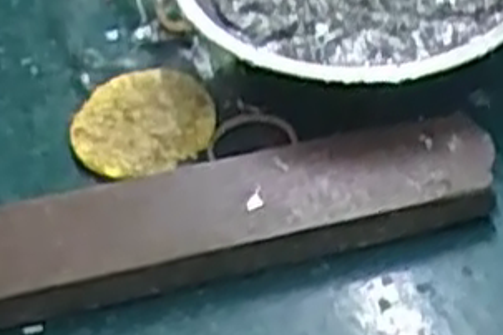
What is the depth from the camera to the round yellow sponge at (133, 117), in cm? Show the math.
Edges: (69, 124), (216, 124)
Actual size across the view ≈ 4.8 cm
Size in the image = 216 − 69 = 147 px
Focal length ≈ 1080 px
Distance = focal length × actual size / size in the image = 1080 × 4.8 / 147 = 35.3 cm
